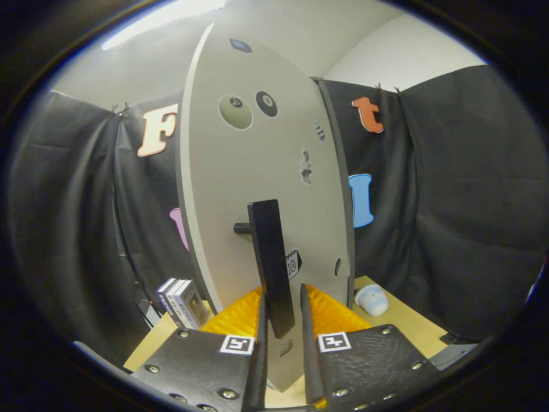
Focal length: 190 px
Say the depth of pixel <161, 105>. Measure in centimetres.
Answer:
Around 21.9 centimetres
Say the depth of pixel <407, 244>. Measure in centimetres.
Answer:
Around 27.0 centimetres
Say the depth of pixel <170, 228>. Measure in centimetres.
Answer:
Around 23.6 centimetres
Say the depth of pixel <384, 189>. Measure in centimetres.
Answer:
Around 25.6 centimetres
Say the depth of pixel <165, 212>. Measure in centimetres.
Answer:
Around 23.5 centimetres
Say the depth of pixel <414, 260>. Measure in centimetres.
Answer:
Around 26.7 centimetres
